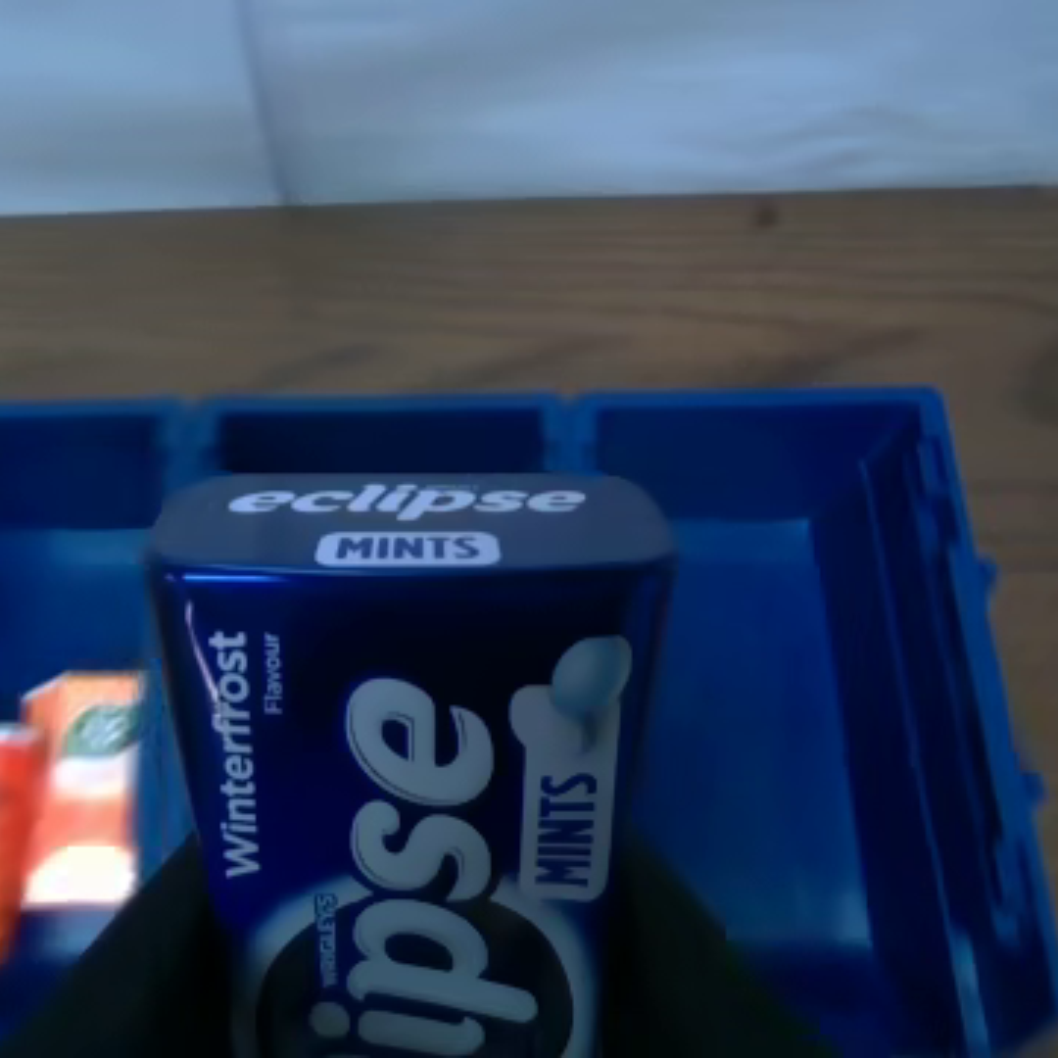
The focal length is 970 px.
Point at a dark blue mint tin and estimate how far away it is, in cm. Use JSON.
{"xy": [418, 733], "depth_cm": 6.5}
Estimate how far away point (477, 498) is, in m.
0.069
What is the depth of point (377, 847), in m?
0.068
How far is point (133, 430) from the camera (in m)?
0.261
